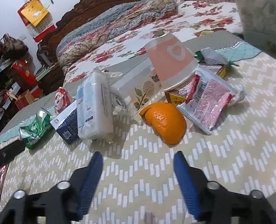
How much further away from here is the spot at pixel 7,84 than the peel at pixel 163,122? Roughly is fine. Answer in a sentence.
The spot at pixel 7,84 is 131 centimetres farther back.

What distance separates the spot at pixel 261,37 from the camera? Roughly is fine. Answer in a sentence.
The spot at pixel 261,37 sits about 41 centimetres away.

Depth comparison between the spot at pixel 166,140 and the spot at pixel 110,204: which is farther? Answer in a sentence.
The farther one is the spot at pixel 166,140.

